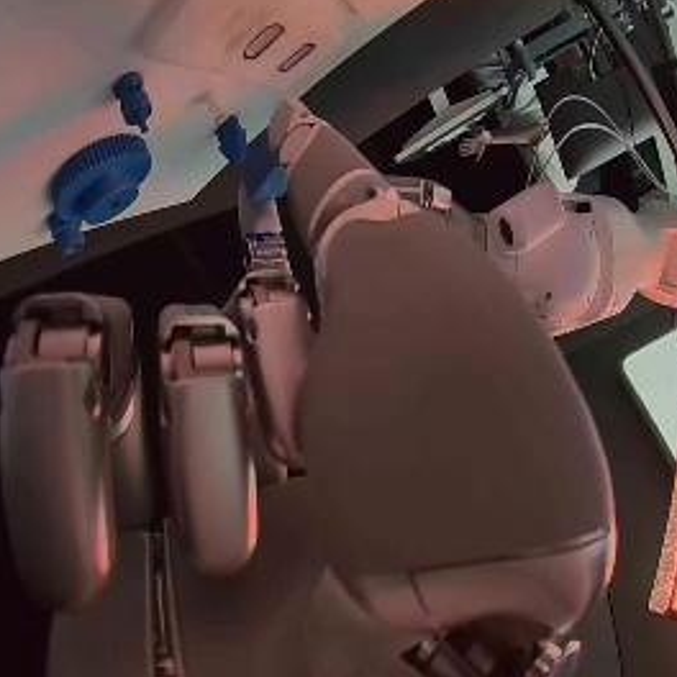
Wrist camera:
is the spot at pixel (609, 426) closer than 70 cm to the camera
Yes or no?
No.

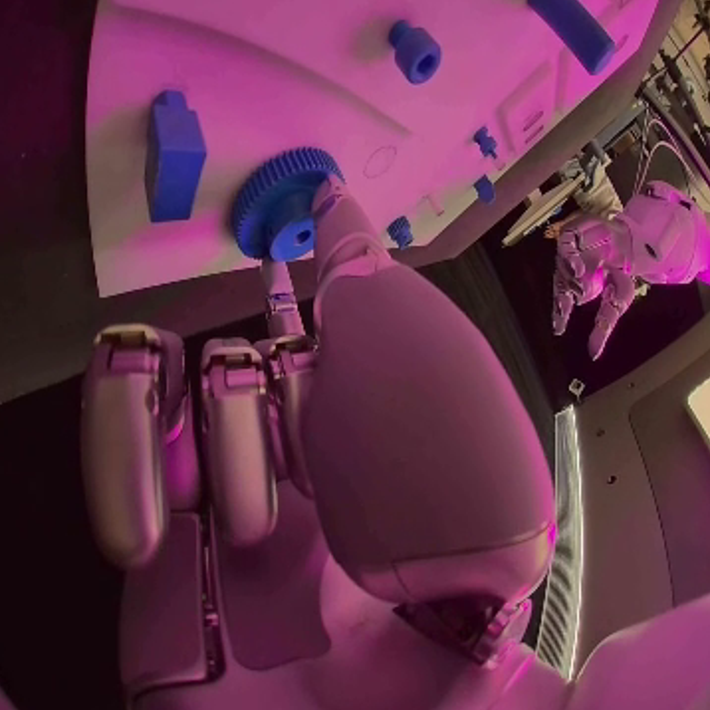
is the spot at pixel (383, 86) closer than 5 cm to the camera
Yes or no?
No.

